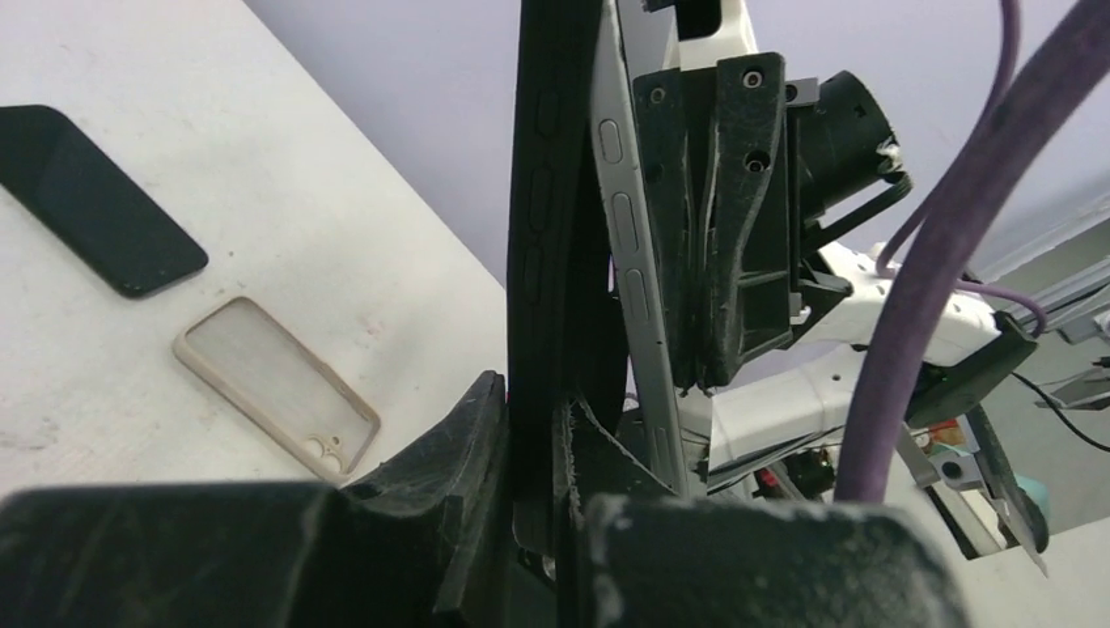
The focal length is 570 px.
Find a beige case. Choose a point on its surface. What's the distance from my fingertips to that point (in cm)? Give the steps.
Where the fingertips would meet: at (532, 385), depth ~ 14.9 cm
Beige case: at (241, 352), depth ~ 40.1 cm
Ahead = object depth - fingertip depth = 40.1 - 14.9 = 25.2 cm
Right of the fingertips ~ -21.6 cm
Down from the fingertips ~ 0.6 cm
Straight-line distance = sqrt(ahead**2 + right**2 + down**2) = sqrt(25.2**2 + (-21.6)**2 + 0.6**2) = 33.2 cm
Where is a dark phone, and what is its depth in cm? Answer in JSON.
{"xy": [71, 186], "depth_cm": 36.3}
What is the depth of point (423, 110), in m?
0.72
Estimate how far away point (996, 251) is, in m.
0.75
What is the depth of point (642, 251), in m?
0.12
